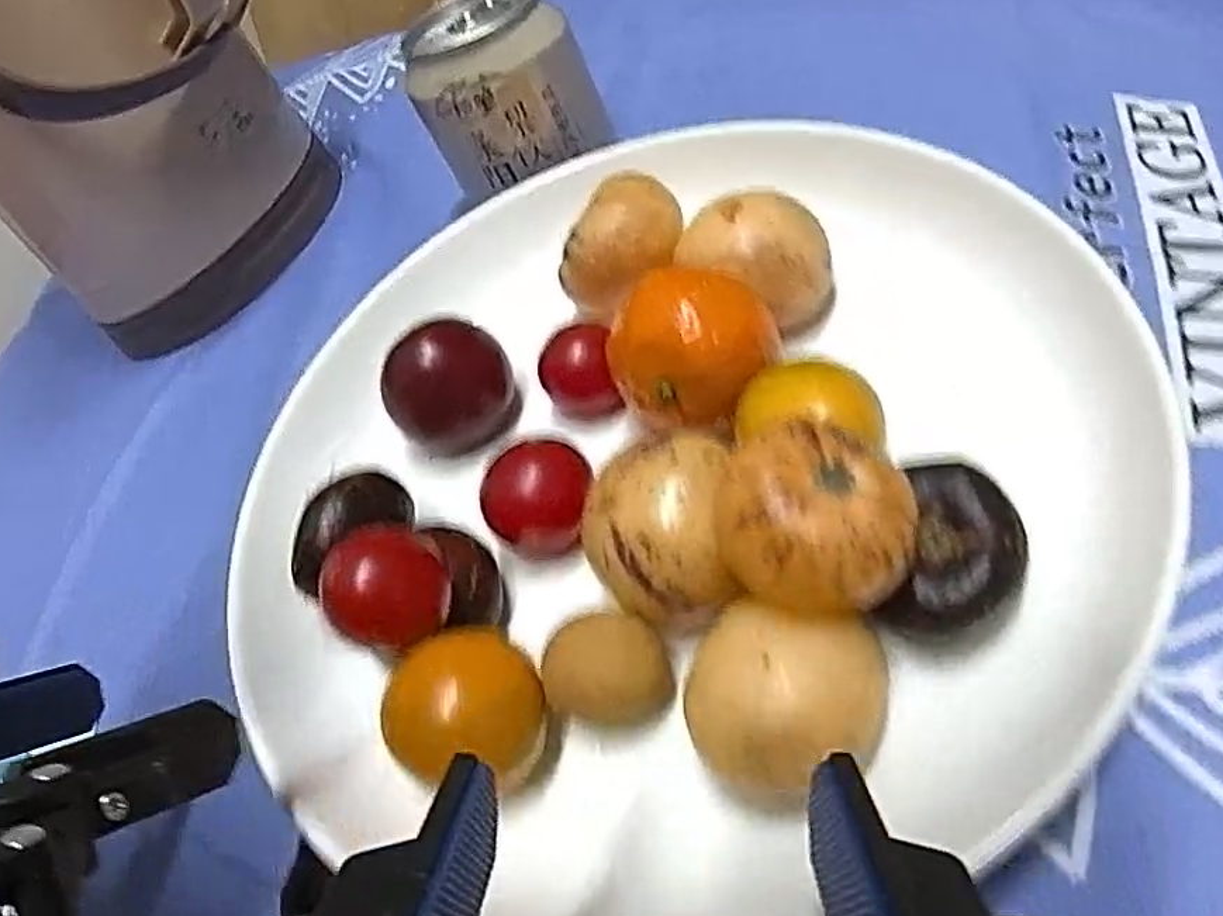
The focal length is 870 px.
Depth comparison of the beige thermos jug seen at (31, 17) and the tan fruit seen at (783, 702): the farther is the beige thermos jug.
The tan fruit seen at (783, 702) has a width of 1.7 inches.
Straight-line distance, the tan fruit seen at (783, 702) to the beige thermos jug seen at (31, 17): 14.4 inches.
